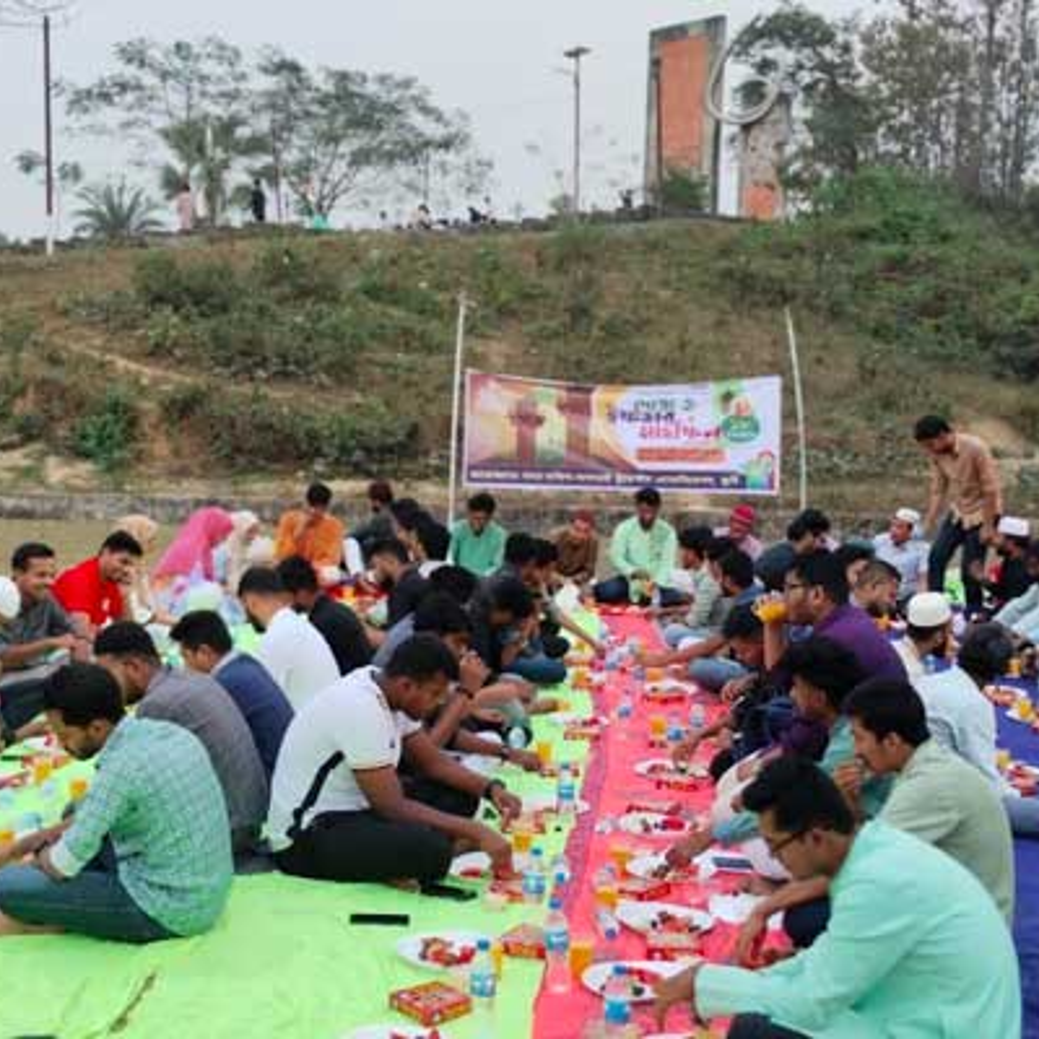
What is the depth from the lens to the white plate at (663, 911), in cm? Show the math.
Edge pixels: (615, 915), (715, 919)
Actual span parallel to the image plane ~ 38.8 cm
Span in pixels = sqrt((715 - 615)**2 + (919 - 915)**2) = 100 px
Focal length ~ 1480 px
Distance from the camera = focal length * actual span / span in pixels = 1480 * 38.8 / 100 = 574.2 cm
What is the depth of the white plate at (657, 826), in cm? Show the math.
Edge pixels: (614, 822), (691, 827)
Actual span parallel to the image plane ~ 36.6 cm
Span in pixels = sqrt((691 - 614)**2 + (827 - 822)**2) = 77 px
Distance from the camera = focal length * actual span / span in pixels = 1480 * 36.6 / 77 = 703.5 cm
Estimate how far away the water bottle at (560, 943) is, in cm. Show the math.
Edge pixels: (557, 907), (559, 990)
Actual span parallel to the image plane ~ 30.0 cm
Span in pixels = sqrt((559 - 557)**2 + (990 - 907)**2) = 83 px
Distance from the camera = focal length * actual span / span in pixels = 1480 * 30.0 / 83 = 534.9 cm
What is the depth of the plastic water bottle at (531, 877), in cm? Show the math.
Edge pixels: (534, 844), (534, 903)
Actual span parallel to the image plane ~ 23.9 cm
Span in pixels = 903 - 844 = 59 px
Distance from the camera = focal length * actual span / span in pixels = 1480 * 23.9 / 59 = 599.5 cm
